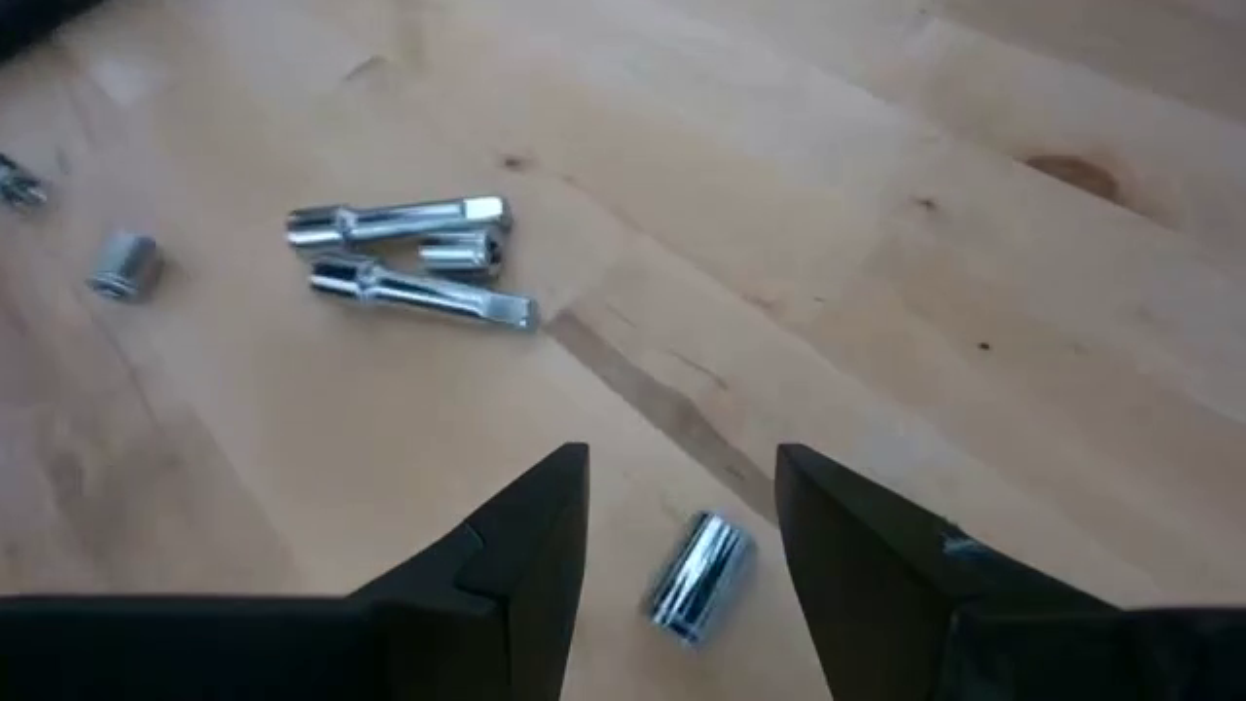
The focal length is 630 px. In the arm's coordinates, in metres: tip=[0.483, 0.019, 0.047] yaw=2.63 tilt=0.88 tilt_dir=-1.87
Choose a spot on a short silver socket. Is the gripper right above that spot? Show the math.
Short silver socket: pixel (696, 571)
Where the gripper would land: (713, 511)
Error right in the picture ≈ -0.004 m
Error up in the picture ≈ -0.013 m
Picture right, in the arm's axes = (cos(yaw), sin(yaw)) = (cos(2.63), sin(2.63)) = (-0.872, 0.490)
Picture up, in the arm's axes = (-sin(yaw), cos(yaw)) = (-0.490, -0.872)
Move = error right × picture right + error up × picture up = -0.004 × (-0.872, 0.490) + (-0.013) × (-0.490, -0.872) = (0.010, 0.009) m
Goal = tip + move = (0.483, 0.019) + (0.010, 0.009) = (0.493, 0.028) m
Length of the move = √(0.010² + 0.009²) = 0.013 m
Lined up (within 0.02 m)? 0.013 < 0.02, so yes
